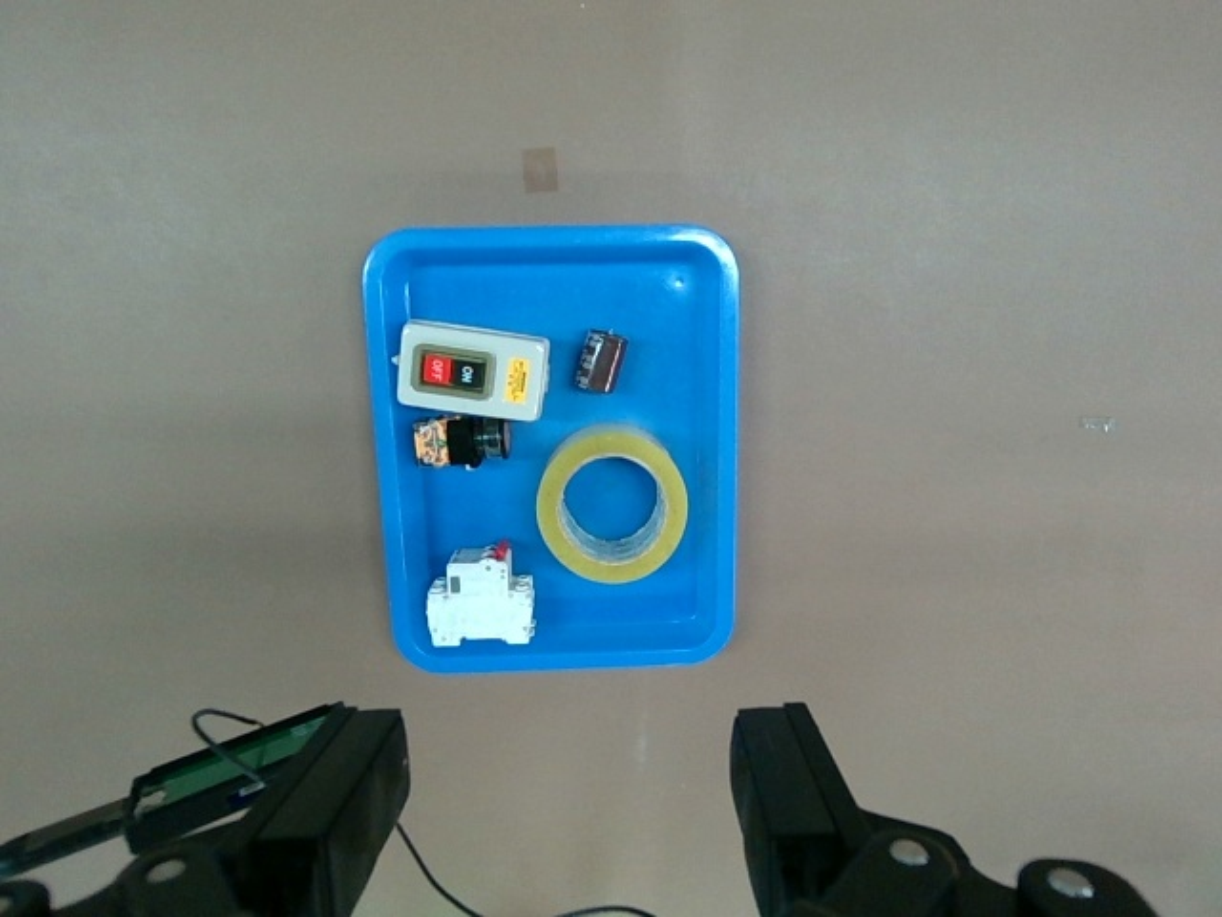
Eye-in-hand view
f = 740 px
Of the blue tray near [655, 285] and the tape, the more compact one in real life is the tape.
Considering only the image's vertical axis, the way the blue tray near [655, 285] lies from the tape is up.
